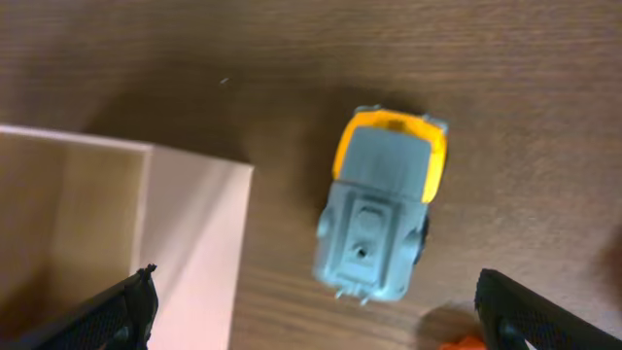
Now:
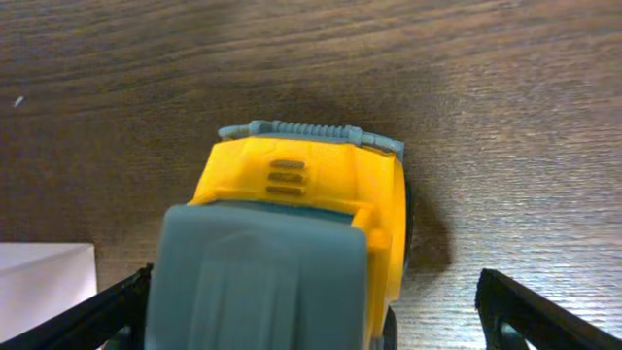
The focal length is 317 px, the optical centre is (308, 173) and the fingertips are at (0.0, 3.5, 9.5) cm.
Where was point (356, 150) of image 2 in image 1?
[424, 123]
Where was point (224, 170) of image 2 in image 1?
[366, 122]
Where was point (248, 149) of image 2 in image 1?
[377, 115]
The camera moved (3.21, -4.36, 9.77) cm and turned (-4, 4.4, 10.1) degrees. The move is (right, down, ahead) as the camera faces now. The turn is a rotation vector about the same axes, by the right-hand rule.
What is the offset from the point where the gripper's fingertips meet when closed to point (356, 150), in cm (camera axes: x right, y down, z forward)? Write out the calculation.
Match in image 1: (424, 123)
Lens distortion: small
Without the rotation = (424, 123) rotated by (4, -4.4, -10.1) degrees = (386, 84)
Shift in y = 84 − 150 = -66 px
Pixels from centre = 84 − 173 = -89 px
Depth = (focal length × move down − pixels from centre × move ahead) ÷ shift = (317 × (-4.36) − (-89) × 9.77) ÷ (-66) = (-1382.12 − (-869.53)) ÷ (-66) = -512.59 ÷ (-66) = 7.8 cm
Right of the camera = (x − centre x) × depth ÷ focal length = (356 − 308) × 7.8 ÷ 317 = 1.2 cm
Down from the camera = (y − centre y) × depth ÷ focal length = (150 − 173) × 7.8 ÷ 317 = -0.6 cm
From the fingertips = (right, down, depth) − fingertips = (1.2, -0.6, 7.8) − (0.0, 3.5, 9.5) = (1.2, -4.1, -1.7) cm
Would the fingertips close on that exact spot? no
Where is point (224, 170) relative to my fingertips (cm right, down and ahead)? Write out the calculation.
Match in image 1: (366, 122)
Lens distortion: small
Without the rotation = (366, 122) rotated by (4, -4.4, -10.1) degrees = (330, 92)
Shift in x = 330 − 224 = 106 px
Pixels from centre = 330 − 308 = 22 px
Depth = (focal length × move right − pixels from centre × move ahead) ÷ shift = (317 × 3.21 − 22 × 9.77) ÷ 106 = (1017.57 − 214.94) ÷ 106 = 802.63 ÷ 106 = 7.6 cm
Right of the camera = (x − centre x) × depth ÷ focal length = (224 − 308) × 7.6 ÷ 317 = -2.0 cm
Down from the camera = (y − centre y) × depth ÷ focal length = (170 − 173) × 7.6 ÷ 317 = -0.1 cm
From the fingertips = (right, down, depth) − fingertips = (-2.0, -0.1, 7.6) − (0.0, 3.5, 9.5) = (-2.0, -3.6, -1.9) cm
Would the fingertips close on that exact spot? no
